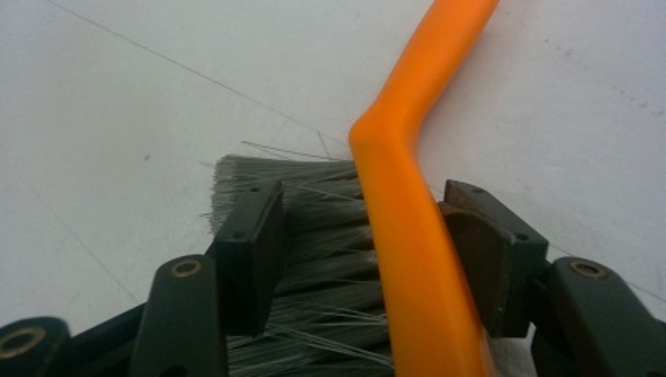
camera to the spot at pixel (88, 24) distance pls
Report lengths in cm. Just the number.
21.1
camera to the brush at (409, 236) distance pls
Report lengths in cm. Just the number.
8.2
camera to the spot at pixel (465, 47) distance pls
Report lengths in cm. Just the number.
10.8
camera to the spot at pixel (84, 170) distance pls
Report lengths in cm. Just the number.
16.2
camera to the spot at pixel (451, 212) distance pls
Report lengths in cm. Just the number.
8.6
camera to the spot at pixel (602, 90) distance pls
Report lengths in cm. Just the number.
11.6
